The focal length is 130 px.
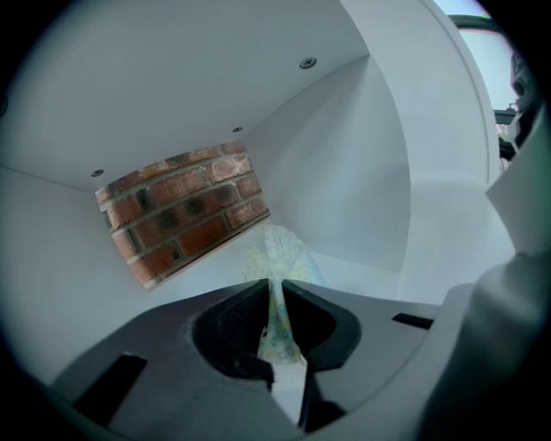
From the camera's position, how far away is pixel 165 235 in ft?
0.711

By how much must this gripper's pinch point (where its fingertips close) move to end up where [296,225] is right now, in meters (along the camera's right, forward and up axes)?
(0.032, 0.141, 0.043)

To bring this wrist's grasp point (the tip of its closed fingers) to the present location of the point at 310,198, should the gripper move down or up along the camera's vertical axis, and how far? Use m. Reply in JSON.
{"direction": "up", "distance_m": 0.088}

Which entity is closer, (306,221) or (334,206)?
(334,206)

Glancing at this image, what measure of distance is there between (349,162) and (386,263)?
146 mm

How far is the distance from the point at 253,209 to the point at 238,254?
158 mm

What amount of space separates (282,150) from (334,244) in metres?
0.174

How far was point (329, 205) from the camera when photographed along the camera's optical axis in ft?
0.596

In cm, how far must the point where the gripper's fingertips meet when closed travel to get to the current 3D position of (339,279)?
9.9

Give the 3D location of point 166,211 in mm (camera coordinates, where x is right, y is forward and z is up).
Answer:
(-221, 217, 17)

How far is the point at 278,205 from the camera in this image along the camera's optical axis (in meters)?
0.266

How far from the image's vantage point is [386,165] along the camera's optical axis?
106mm

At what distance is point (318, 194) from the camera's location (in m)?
0.187

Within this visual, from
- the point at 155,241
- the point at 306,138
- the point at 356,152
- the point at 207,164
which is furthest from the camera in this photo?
the point at 207,164

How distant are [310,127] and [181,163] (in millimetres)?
265

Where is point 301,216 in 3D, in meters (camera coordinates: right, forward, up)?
(0.047, 0.232, 0.006)

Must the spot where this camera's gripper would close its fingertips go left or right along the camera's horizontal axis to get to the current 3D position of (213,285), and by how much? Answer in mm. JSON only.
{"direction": "left", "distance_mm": 105}

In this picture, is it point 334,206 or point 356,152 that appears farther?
point 334,206

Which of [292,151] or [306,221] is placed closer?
[292,151]

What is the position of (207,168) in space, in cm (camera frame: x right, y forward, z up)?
(-15.9, 27.1, 12.1)

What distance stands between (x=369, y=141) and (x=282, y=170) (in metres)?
0.138

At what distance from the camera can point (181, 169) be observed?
0.768 feet

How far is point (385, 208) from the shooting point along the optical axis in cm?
12.6

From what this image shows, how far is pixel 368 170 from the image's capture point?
12.2 centimetres

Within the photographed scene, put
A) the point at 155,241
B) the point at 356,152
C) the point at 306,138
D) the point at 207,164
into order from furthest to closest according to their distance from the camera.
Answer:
1. the point at 207,164
2. the point at 155,241
3. the point at 306,138
4. the point at 356,152

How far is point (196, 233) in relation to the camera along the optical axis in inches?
10.33

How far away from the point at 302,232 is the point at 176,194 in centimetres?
27.2
